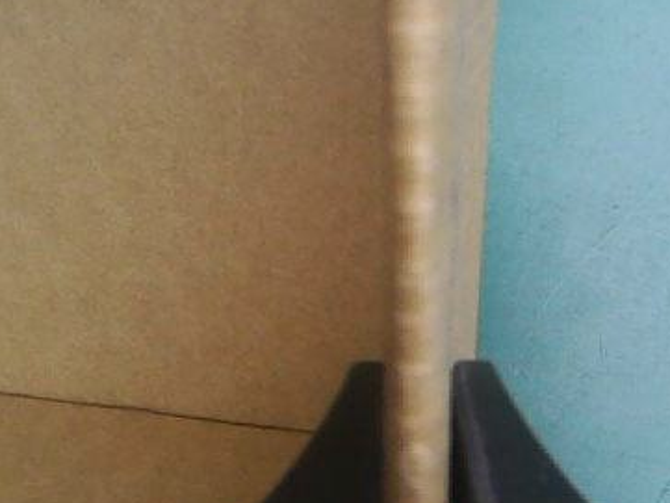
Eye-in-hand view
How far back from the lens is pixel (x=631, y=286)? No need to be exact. About 35 centimetres.
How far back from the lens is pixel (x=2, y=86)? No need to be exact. About 18 centimetres.
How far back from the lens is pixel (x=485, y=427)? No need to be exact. About 10 centimetres.
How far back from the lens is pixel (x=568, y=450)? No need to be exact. About 34 centimetres.
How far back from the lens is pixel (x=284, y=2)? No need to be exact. About 16 centimetres.
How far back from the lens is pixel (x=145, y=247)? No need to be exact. About 18 centimetres.
